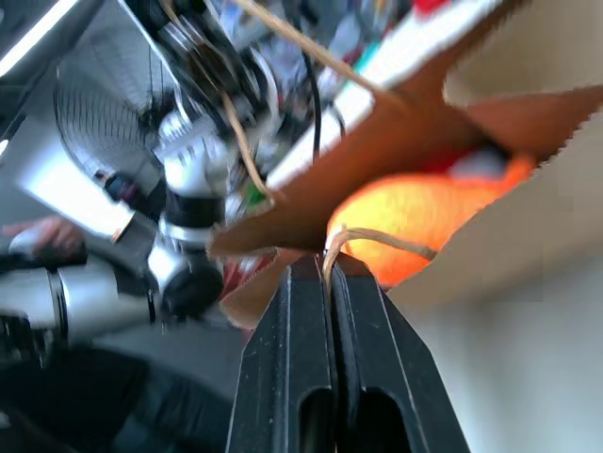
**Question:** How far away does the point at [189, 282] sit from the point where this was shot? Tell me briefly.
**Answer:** Roughly 32.9 centimeters from the viewpoint.

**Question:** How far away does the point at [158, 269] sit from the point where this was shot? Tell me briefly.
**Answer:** Roughly 32.7 centimeters from the viewpoint.

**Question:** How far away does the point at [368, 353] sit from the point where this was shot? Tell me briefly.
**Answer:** Roughly 6.0 centimeters from the viewpoint.

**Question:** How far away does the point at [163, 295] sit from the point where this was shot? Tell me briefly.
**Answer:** Roughly 32.5 centimeters from the viewpoint.

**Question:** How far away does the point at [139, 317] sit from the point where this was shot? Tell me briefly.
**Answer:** Roughly 34.9 centimeters from the viewpoint.

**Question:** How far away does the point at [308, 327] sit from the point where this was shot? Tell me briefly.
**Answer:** Roughly 6.5 centimeters from the viewpoint.

